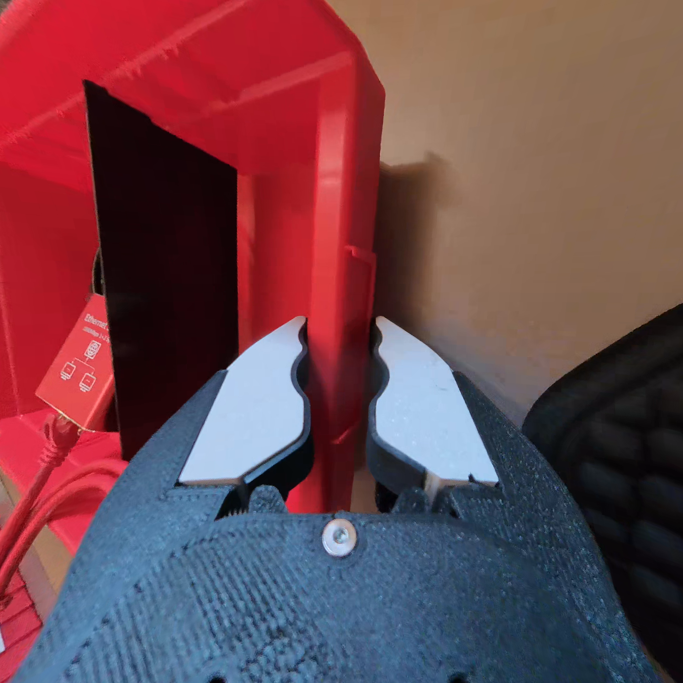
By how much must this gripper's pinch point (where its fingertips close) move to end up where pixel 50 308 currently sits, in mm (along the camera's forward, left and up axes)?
(104, 251, 19)

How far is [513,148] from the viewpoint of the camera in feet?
0.381

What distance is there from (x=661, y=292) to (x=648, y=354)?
2.5cm

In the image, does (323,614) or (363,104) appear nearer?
(323,614)

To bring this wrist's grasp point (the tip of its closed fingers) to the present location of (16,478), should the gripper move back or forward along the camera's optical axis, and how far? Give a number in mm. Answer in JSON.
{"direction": "forward", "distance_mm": 30}

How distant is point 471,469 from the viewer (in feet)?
0.213

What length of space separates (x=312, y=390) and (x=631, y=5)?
17.2 centimetres

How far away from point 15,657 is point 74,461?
411 millimetres

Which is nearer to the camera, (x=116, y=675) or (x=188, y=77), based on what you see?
(x=116, y=675)

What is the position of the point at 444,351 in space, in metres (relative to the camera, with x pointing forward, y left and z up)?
(0.139, -0.050, -0.005)

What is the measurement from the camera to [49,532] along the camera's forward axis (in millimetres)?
370

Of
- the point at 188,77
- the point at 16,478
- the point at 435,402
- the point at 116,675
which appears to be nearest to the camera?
the point at 116,675

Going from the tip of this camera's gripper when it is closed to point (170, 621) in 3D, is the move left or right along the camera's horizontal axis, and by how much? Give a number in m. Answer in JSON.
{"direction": "left", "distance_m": 0.024}

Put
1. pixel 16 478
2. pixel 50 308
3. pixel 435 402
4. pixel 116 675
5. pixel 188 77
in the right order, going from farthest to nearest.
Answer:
1. pixel 50 308
2. pixel 16 478
3. pixel 188 77
4. pixel 435 402
5. pixel 116 675

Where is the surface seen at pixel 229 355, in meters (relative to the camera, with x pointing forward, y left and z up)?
(0.197, 0.077, -0.010)

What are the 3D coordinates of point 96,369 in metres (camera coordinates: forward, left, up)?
(0.158, 0.135, -0.016)

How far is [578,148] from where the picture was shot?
0.106 meters

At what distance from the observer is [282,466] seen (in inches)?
2.71

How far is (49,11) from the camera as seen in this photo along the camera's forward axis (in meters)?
0.092

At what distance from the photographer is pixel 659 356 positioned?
0.298 feet

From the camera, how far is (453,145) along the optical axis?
127mm

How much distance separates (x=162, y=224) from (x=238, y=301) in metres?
0.064

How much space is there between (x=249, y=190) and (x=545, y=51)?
152 millimetres

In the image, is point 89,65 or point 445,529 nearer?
point 445,529

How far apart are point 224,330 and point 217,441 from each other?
0.430 ft

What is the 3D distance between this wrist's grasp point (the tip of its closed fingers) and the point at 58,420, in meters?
0.185

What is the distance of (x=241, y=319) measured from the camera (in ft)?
0.649
